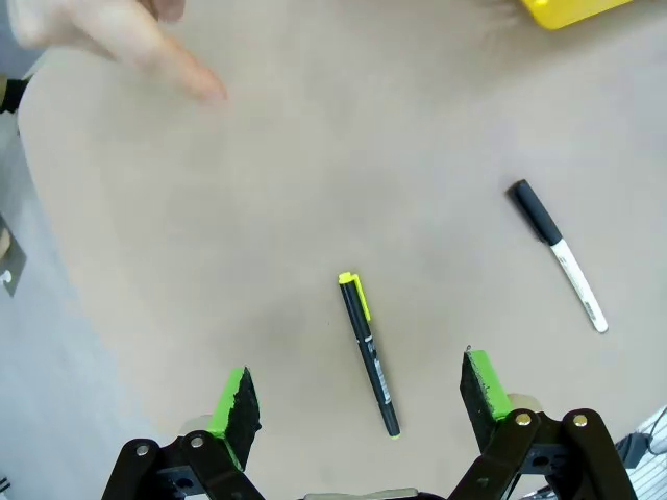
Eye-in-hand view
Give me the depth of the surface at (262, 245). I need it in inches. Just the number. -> 10.4
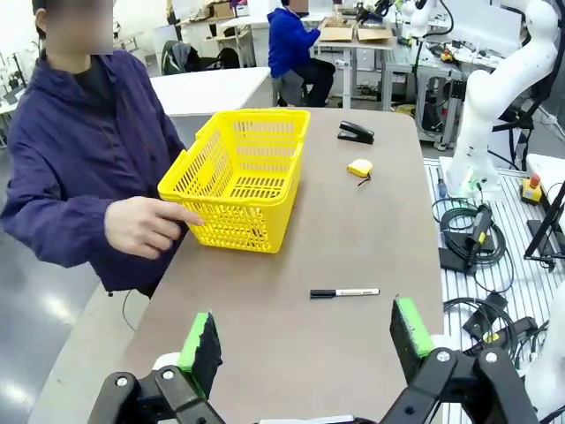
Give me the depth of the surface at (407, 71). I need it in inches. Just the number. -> 78.3
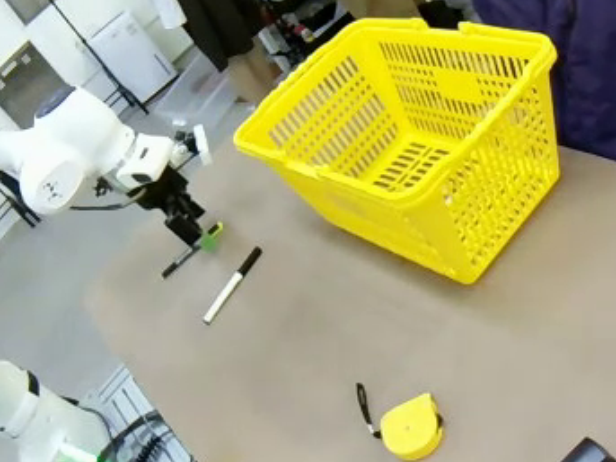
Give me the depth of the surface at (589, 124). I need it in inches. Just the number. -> 29.8
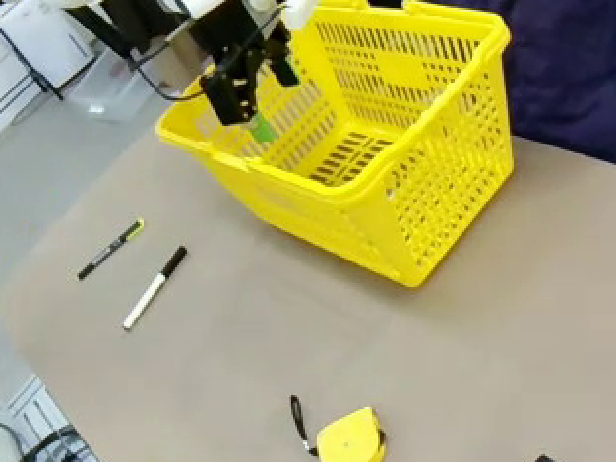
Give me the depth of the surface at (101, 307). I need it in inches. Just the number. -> 44.8
